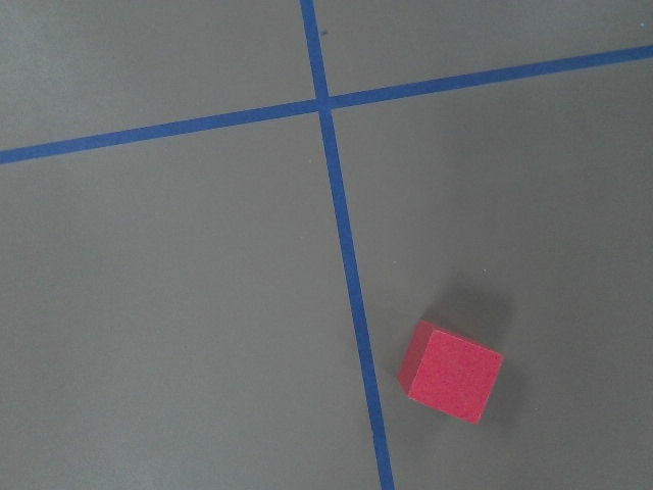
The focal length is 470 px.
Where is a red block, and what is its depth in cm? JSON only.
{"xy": [450, 372], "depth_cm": 31.5}
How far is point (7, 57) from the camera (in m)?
0.368
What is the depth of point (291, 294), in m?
0.366
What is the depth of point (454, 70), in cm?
36.9
